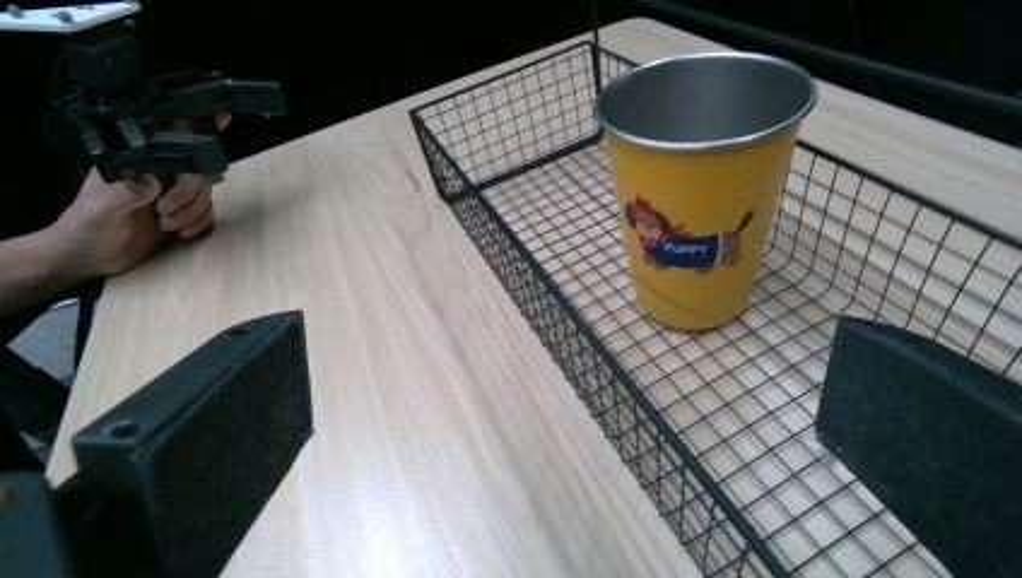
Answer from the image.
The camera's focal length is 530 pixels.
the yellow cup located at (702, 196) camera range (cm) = 20.2
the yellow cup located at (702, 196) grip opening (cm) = 7.6
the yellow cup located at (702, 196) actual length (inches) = 4.8
